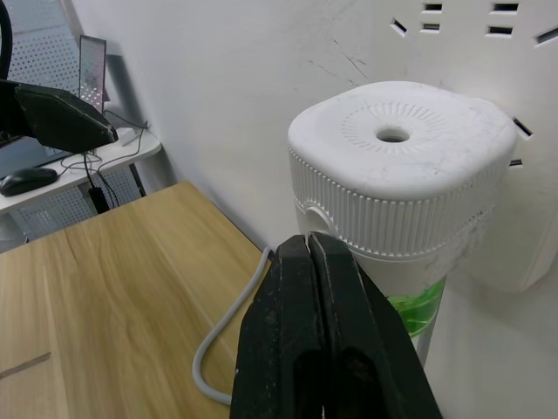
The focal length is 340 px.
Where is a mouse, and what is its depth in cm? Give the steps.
Position in the image: (22, 181)
Opposite edges: (24, 169), (30, 190)
Size in pixels = sqrt((30 - 24)^2 + (190 - 169)^2) = 22 px
True size: about 5.3 cm
Depth = focal length * true size / size in pixels = 340 * 5.3 / 22 = 81.9 cm
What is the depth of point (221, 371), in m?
0.328
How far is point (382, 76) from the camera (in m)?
0.144
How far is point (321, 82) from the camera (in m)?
0.229
